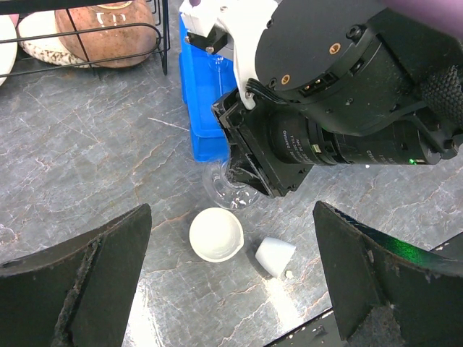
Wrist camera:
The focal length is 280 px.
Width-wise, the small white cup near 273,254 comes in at 3.8 cm.
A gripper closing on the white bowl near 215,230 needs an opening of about 6.4 cm.
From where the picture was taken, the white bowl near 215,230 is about 35.1 cm away.
